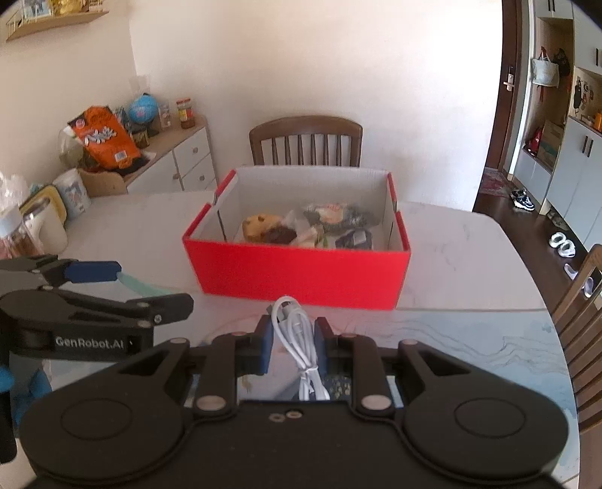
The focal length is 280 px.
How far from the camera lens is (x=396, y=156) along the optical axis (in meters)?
1.110

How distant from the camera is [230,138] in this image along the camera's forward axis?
118.1 centimetres

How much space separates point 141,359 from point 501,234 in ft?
2.058

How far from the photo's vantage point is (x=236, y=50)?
89.4 centimetres

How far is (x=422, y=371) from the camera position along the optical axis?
0.225 feet

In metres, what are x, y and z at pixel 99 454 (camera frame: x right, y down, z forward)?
(-0.037, 0.037, 0.032)

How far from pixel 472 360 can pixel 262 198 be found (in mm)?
437

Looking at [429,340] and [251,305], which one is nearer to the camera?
[429,340]

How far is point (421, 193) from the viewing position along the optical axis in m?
1.201

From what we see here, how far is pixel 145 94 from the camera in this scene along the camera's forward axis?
98.4 cm

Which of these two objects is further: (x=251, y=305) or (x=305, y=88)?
(x=305, y=88)

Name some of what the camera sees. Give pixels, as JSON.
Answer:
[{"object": "coiled white cable", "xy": [297, 339]}]

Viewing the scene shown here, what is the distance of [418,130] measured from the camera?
3.308ft

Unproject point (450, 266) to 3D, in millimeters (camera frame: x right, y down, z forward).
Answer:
(259, 15, 417)

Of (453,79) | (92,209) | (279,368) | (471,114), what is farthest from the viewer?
(471,114)

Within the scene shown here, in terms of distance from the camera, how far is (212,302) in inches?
15.46

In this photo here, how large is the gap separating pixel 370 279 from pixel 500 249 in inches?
13.15

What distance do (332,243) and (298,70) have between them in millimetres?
883
